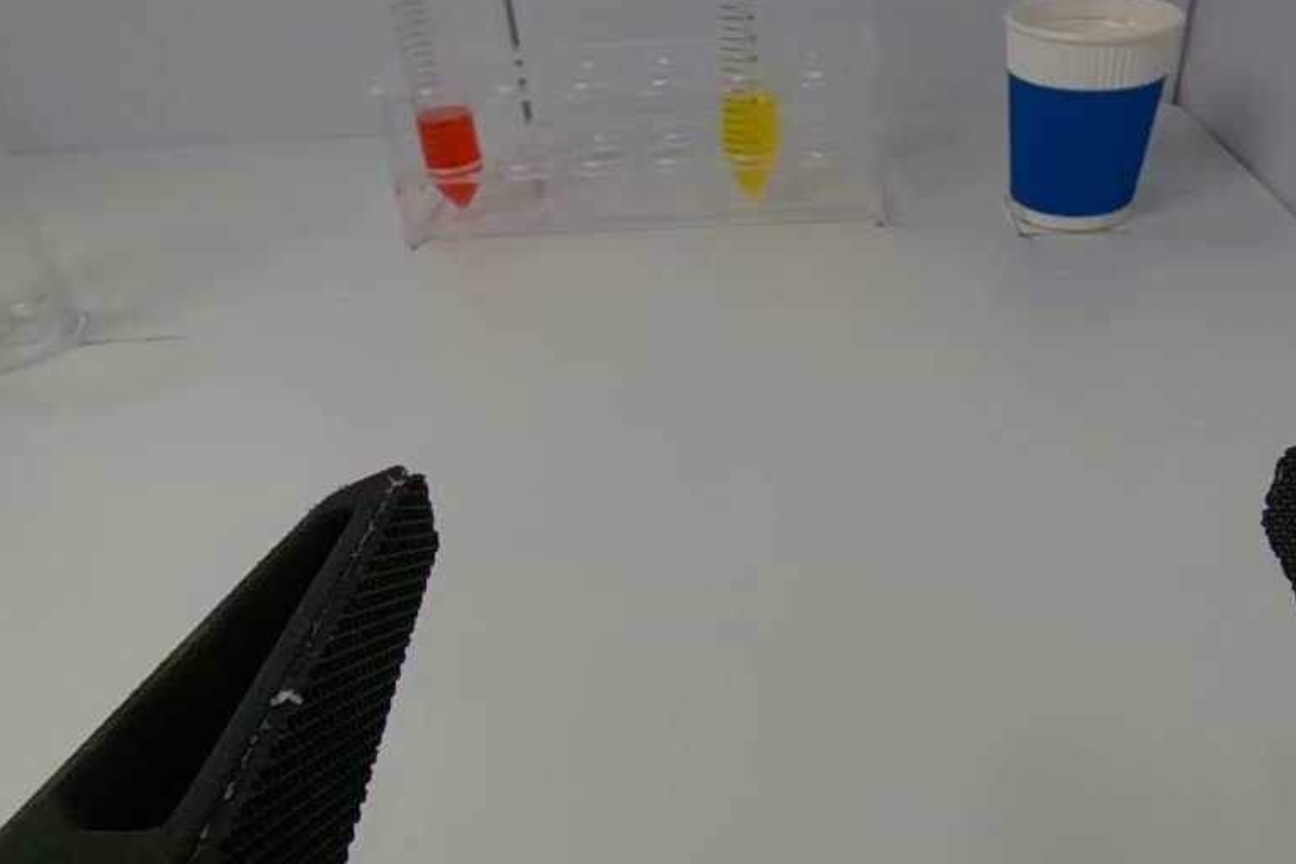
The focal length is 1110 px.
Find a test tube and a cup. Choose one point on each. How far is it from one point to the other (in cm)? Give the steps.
Test tube: pixel (437, 97), depth ≈ 54.0 cm
Cup: pixel (1093, 43), depth ≈ 46.0 cm
Difference across the image ≈ 29.8 cm
Depth difference = 54.0 − 46.0 = 8.0 cm
Distance = √(difference across the image² + depth difference²) = √(29.8² + 8.0²) = 30.9 cm
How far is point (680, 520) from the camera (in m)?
0.356
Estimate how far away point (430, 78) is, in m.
0.640
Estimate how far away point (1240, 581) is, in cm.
32.3
